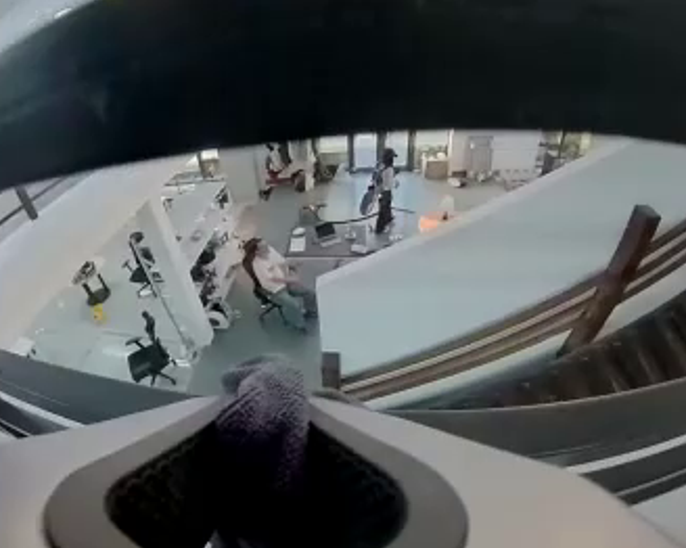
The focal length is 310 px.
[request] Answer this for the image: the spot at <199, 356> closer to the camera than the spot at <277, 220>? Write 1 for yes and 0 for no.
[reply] 1
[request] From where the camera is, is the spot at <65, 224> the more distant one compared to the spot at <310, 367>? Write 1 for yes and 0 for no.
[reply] 0
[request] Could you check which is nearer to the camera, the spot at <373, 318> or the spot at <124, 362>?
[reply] the spot at <373, 318>
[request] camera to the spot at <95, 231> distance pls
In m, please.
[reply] 1.82 m
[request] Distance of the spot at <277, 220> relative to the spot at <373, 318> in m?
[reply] 4.67 m
